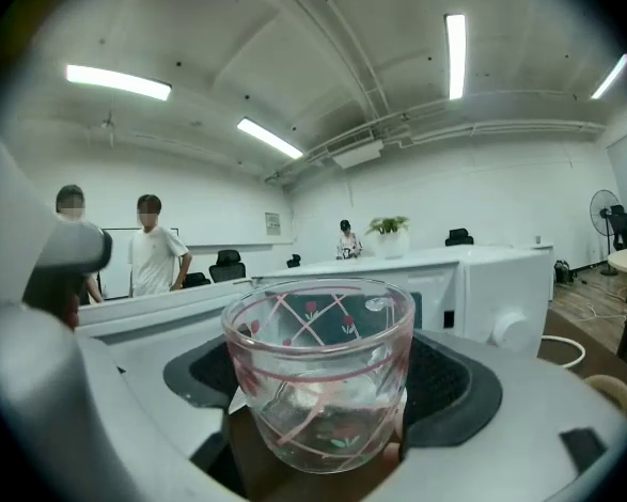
the spot at [378, 107] depth value: 2.33 m.
which farther the spot at [432, 229] vs the spot at [366, 189]: The spot at [366, 189].
the spot at [471, 192] range from camera: 2.13 m.
